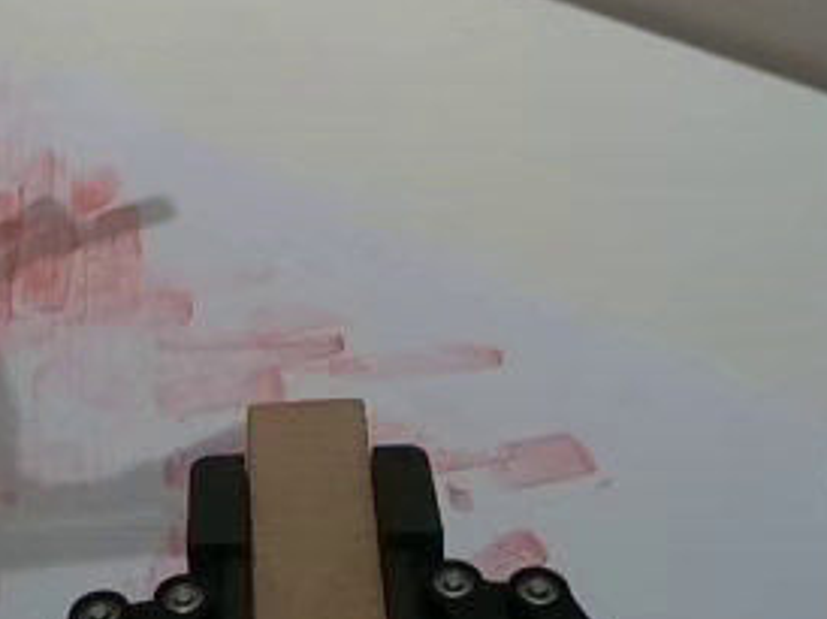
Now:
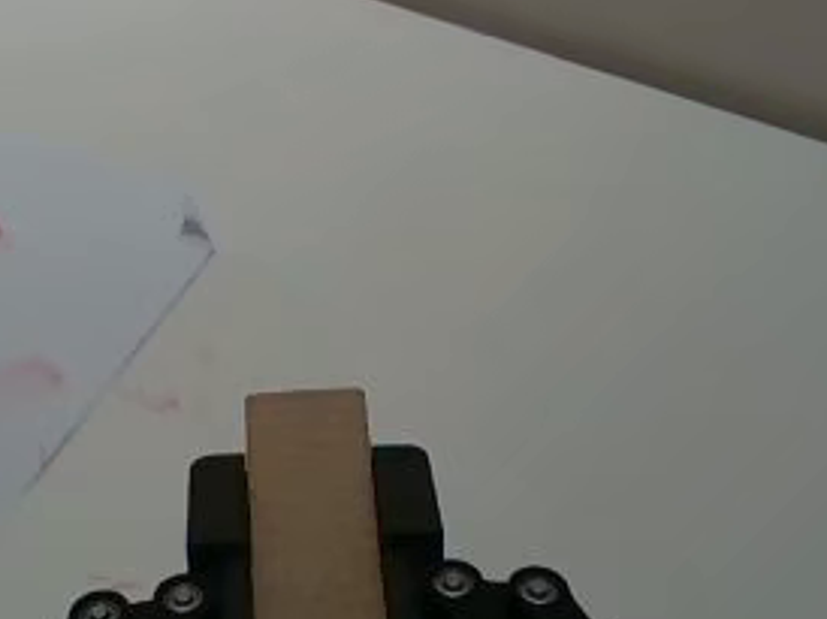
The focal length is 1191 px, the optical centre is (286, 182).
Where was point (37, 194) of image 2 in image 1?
[628, 409]
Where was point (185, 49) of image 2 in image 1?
[774, 211]
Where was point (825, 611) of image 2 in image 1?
out of view
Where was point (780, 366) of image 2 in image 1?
out of view
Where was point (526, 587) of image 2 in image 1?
on the gripper
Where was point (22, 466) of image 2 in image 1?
out of view
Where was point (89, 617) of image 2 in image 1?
on the gripper
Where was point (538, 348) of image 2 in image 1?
out of view
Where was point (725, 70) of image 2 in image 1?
out of view
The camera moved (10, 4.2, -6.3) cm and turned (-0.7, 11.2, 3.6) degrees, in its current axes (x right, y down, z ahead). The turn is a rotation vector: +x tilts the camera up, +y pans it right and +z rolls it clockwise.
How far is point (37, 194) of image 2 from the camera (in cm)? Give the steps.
In image 1: (628, 409)
Lens distortion: small
With the camera's turn undone = (628, 409) rotated by (0.7, -11.2, -3.6) degrees = (399, 372)
Parallax in x = 399 − 37 = 362 px
Pixels from centre = 399 − 286 = 113 px
Depth = (focal length × move right − pixels from centre × move ahead) ÷ parallax = (1191 × 10 − 113 × (-6.3)) ÷ 362 = (11910 − (-711.9)) ÷ 362 = 12621.9 ÷ 362 = 34.9 cm
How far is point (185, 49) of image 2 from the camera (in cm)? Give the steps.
In image 1: (774, 211)
Lens distortion: small
With the camera's turn undone = (774, 211) rotated by (0.7, -11.2, -3.6) degrees = (520, 173)
Parallax in x = 520 − 185 = 335 px
Pixels from centre = 520 − 286 = 234 px
Depth = (focal length × move right − pixels from centre × move ahead) ÷ parallax = (1191 × 10 − 234 × (-6.3)) ÷ 335 = (11910 − (-1474.2)) ÷ 335 = 13384.2 ÷ 335 = 40.0 cm
